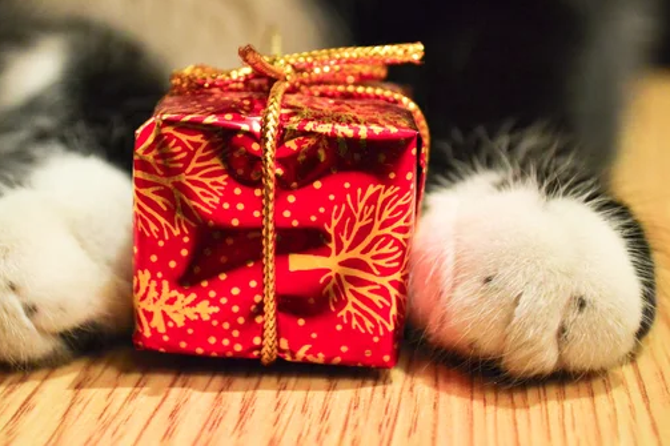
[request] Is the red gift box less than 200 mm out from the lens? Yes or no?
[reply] Yes.
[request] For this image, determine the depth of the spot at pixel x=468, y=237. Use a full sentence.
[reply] Relative to the camera, the spot at pixel x=468, y=237 sits at a depth of 146 mm.
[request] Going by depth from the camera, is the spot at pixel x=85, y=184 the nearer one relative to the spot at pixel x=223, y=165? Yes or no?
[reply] No.
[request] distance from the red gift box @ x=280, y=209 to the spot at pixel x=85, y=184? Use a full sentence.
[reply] The actual distance between the red gift box @ x=280, y=209 and the spot at pixel x=85, y=184 is close to 36 mm.
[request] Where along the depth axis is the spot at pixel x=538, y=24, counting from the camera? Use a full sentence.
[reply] Relative to the camera, the spot at pixel x=538, y=24 sits at a depth of 165 mm.
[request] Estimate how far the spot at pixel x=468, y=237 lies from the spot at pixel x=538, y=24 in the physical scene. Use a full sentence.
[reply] The real-world distance between the spot at pixel x=538, y=24 and the spot at pixel x=468, y=237 is approximately 39 mm.
